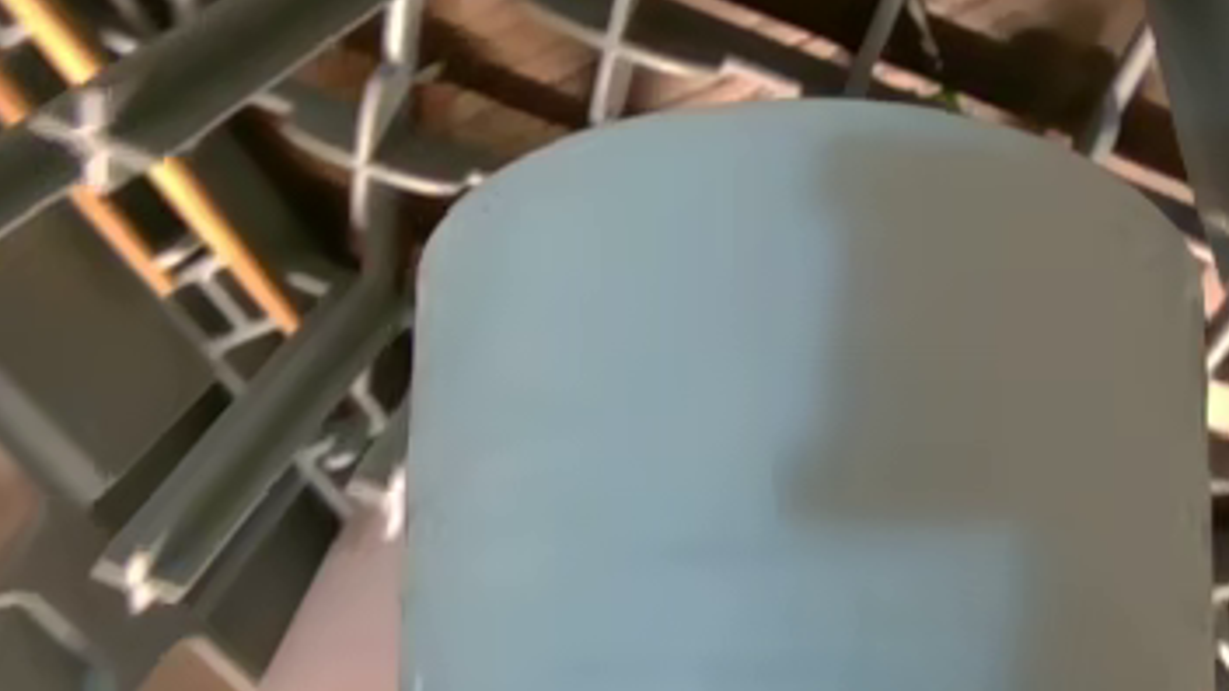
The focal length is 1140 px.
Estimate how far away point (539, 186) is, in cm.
8.0
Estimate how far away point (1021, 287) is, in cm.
7.6
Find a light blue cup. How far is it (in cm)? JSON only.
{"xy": [797, 553], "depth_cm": 7.1}
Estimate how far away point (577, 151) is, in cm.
7.9
